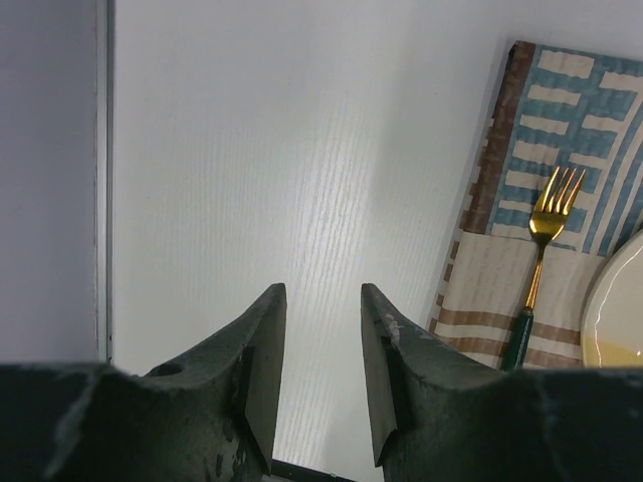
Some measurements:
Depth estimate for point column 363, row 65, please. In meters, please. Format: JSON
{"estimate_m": 0.277}
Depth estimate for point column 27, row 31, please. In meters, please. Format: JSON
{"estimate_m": 0.279}
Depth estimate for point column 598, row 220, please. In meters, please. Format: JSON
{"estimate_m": 0.276}
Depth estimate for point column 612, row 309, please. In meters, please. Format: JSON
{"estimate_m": 0.283}
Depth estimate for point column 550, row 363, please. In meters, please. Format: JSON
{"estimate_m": 0.309}
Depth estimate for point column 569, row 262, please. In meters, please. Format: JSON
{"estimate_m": 0.287}
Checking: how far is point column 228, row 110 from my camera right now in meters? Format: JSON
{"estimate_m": 0.303}
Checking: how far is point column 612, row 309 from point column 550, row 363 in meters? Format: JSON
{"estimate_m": 0.062}
